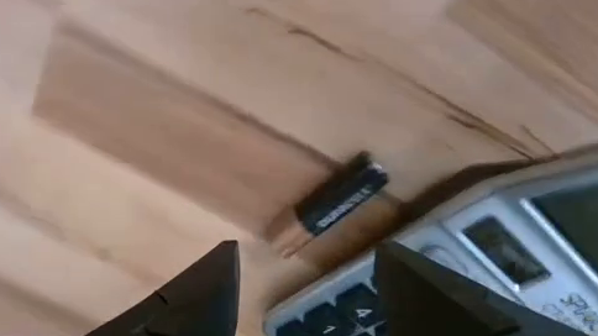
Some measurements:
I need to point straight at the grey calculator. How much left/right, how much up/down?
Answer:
Move 66 mm right and 5 mm up.
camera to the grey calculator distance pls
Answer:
Maybe 113 mm.
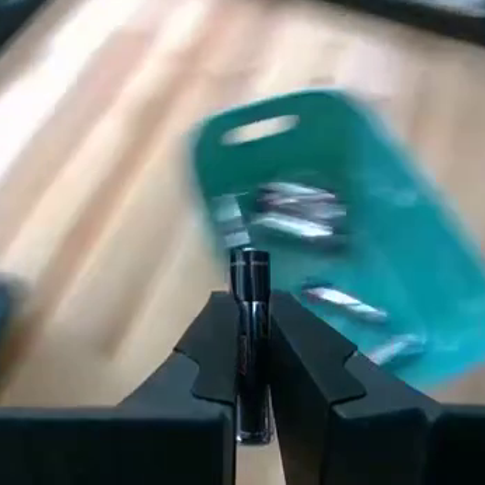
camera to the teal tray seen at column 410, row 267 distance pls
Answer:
Maybe 224 mm.
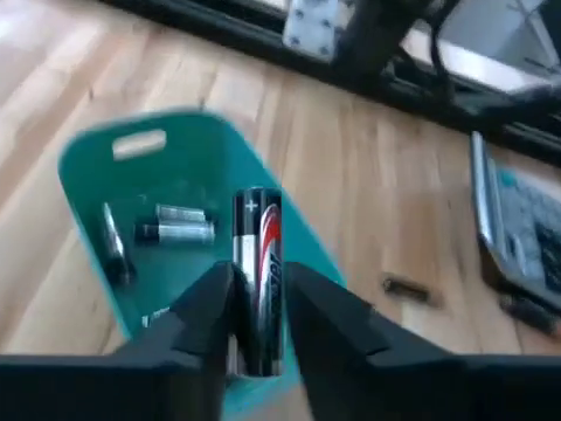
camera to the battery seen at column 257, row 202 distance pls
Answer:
Maybe 101 mm.
